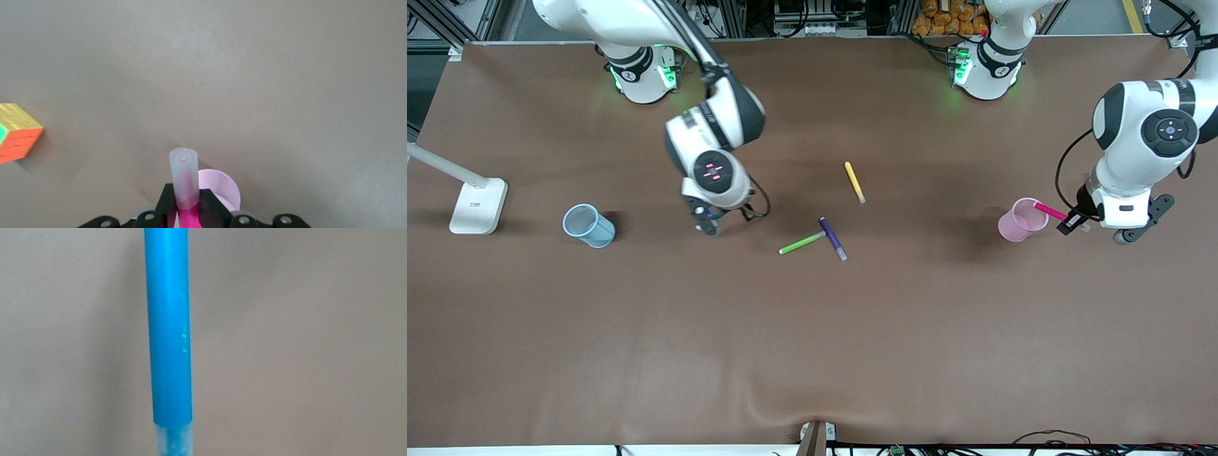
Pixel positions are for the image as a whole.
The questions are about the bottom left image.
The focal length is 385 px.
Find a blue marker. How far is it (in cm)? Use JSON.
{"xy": [166, 300], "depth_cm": 12.7}
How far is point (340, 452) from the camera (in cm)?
33.2
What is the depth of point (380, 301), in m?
0.311
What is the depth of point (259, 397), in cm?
29.7
